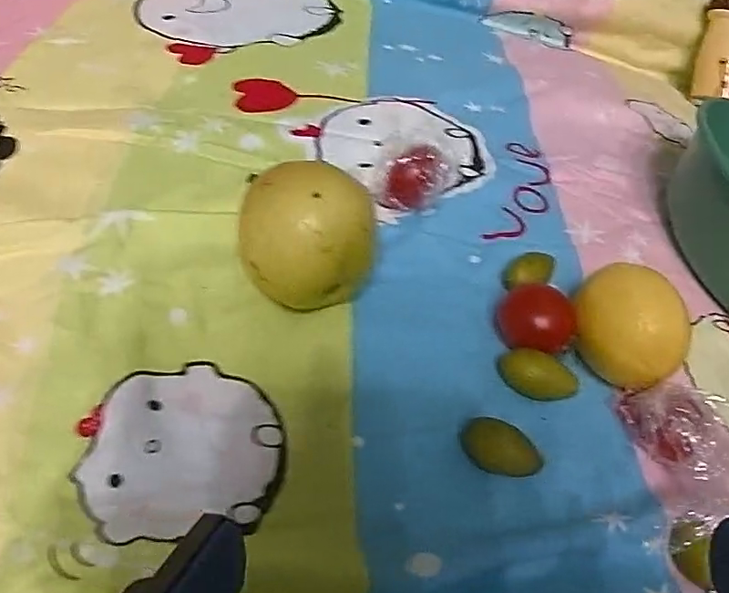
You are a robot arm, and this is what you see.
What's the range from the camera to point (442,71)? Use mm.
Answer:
394 millimeters
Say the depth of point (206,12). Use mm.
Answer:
385 millimeters
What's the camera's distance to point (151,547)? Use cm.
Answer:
14.8 centimeters
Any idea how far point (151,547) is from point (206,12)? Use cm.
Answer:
38.1 centimeters
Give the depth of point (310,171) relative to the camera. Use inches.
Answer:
8.2 inches
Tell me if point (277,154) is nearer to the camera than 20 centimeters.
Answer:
No
